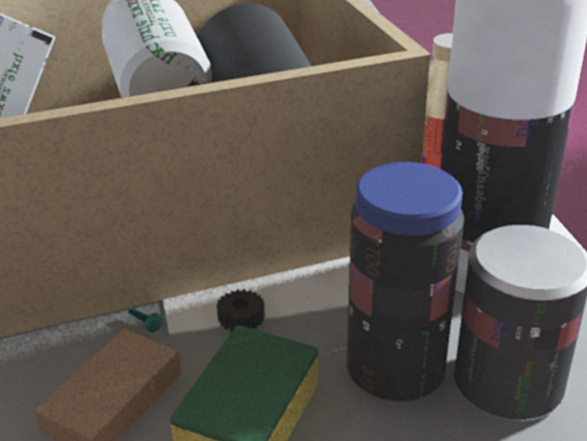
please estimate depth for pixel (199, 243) Pixel (199, 243) sits about 64.6 cm away.
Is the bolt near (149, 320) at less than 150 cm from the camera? Yes
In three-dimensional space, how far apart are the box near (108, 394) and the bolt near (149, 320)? Just about 8.8 cm.
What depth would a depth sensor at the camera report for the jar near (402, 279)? I'd estimate 50.8 cm.
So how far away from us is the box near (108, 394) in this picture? 54.9 cm.
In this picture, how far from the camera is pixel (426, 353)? Pixel (426, 353) sits about 54.6 cm away.
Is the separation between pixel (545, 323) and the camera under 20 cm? No
